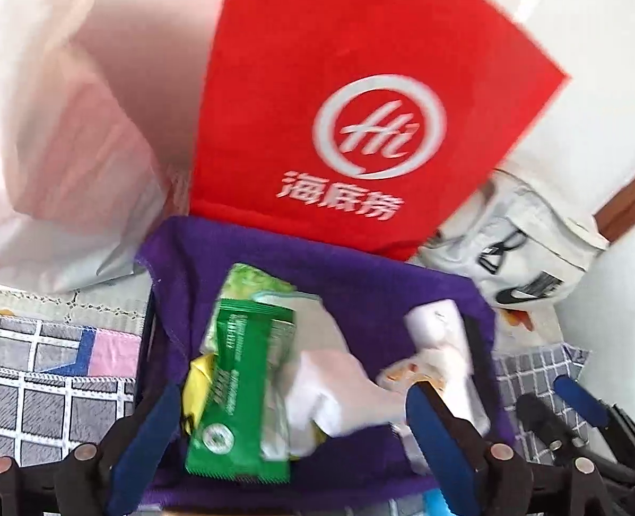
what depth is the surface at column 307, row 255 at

0.281 meters.

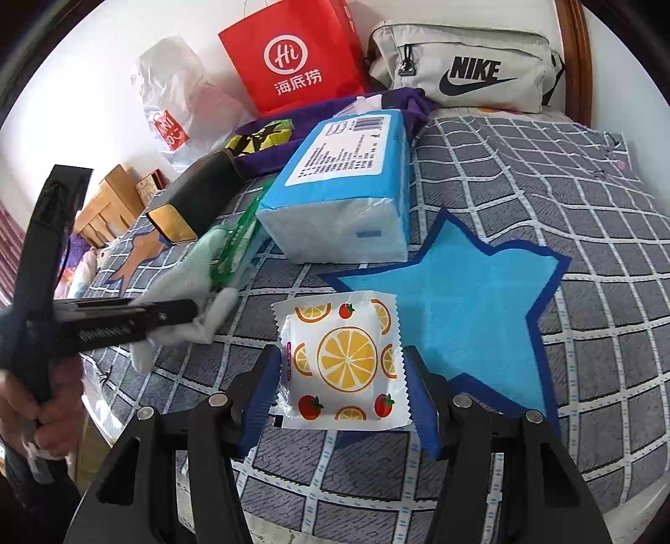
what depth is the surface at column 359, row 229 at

0.150 meters.

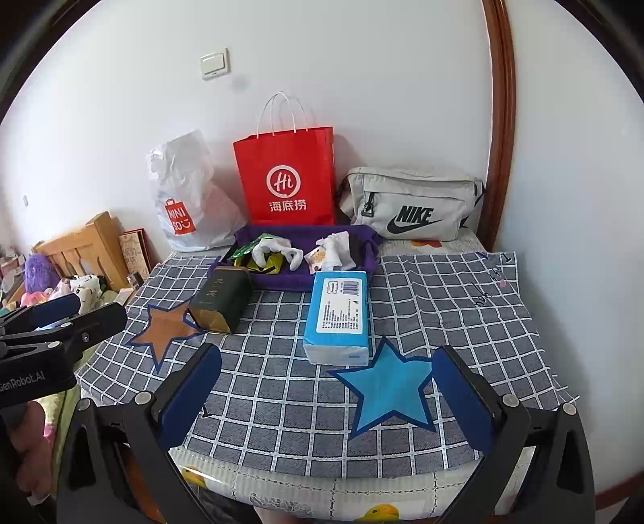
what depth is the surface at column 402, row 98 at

0.520 meters.

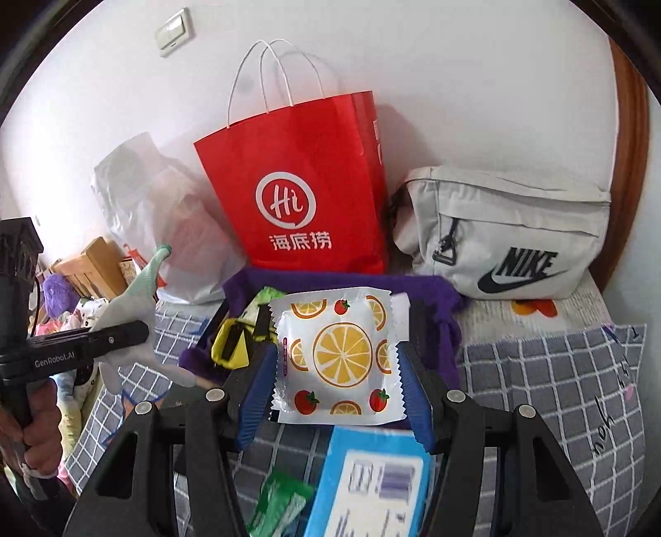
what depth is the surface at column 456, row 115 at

0.289 meters.

